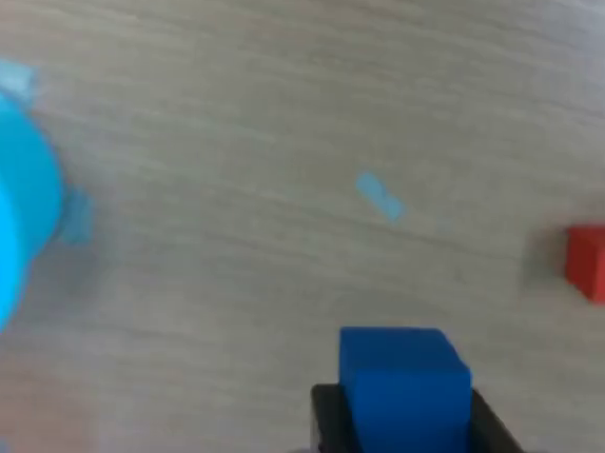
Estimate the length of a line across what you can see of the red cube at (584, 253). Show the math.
Actual size ~ 2.8 cm
Opposite edges: (584, 225), (584, 294)
Size in pixels = 294 - 225 = 69 px
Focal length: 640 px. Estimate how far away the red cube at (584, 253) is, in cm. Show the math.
Depth = focal length * actual size / size in pixels = 640 * 2.8 / 69 = 26.0 cm
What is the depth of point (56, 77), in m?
0.250
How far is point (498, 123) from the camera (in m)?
0.256
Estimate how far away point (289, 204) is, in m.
0.267
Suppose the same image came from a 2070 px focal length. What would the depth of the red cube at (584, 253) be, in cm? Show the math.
Depth = focal length * actual size / size in pixels = 2070 * 2.8 / 69 = 84.0 cm
